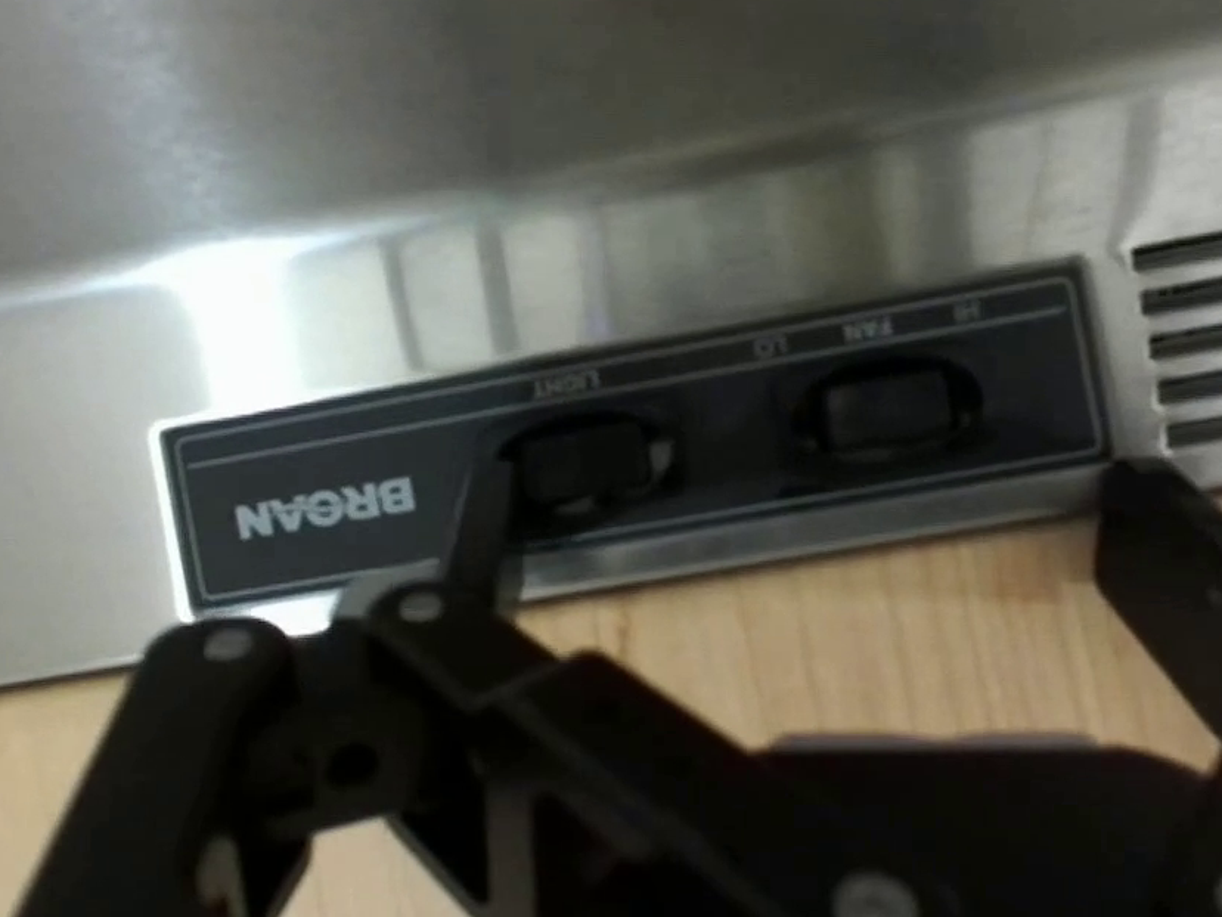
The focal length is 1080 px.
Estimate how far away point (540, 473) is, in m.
0.17
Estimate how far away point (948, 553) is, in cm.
16.4
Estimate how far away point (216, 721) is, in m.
0.10
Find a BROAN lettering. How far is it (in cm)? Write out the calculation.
Location: (326, 507)
Endpoints: (237, 523), (414, 493)
Span in pixels = √((414 − 237)² + (523 − 493)²) = 180 px
Actual span ≈ 2.9 cm
Distance from the camera = focal length × actual span ÷ span in pixels = 1080 × 2.9 ÷ 180 = 17.4 cm
